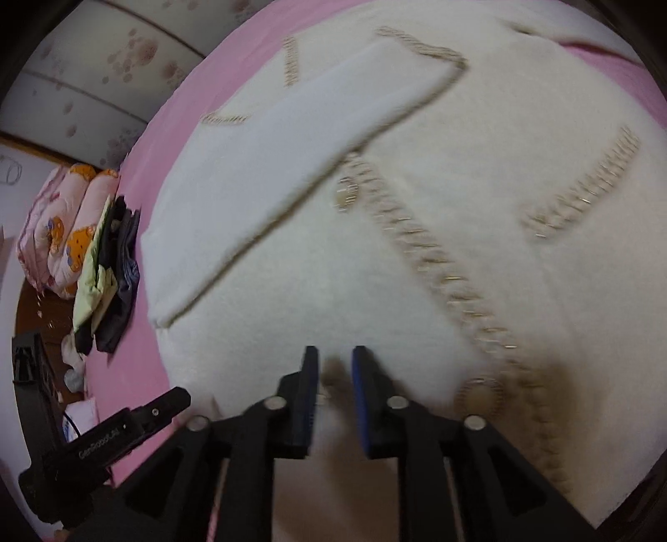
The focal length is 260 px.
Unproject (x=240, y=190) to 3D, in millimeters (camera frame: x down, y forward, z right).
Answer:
(-75, 183, -75)

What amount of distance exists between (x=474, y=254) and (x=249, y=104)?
10.87 inches

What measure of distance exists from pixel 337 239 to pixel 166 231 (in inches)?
9.37

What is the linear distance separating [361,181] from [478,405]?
12.2cm

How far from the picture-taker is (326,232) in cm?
13.6

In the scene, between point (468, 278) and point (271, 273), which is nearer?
point (468, 278)

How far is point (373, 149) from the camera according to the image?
5.12 inches

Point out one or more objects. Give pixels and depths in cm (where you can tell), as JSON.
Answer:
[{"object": "pink bear-print quilt", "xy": [62, 225]}, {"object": "cardigan", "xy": [438, 259], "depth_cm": 10.4}]

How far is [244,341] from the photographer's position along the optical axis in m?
0.155

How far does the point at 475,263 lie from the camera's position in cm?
9.6

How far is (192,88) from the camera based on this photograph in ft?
1.671

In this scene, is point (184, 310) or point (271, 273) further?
point (184, 310)

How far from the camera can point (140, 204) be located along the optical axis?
0.413 metres

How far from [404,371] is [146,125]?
2.455 meters

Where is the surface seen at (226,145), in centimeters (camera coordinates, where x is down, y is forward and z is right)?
(-14.7, 22.1, -11.3)

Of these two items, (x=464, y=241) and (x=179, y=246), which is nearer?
(x=464, y=241)

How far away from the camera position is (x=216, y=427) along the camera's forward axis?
67 mm

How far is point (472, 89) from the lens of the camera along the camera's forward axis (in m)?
0.102
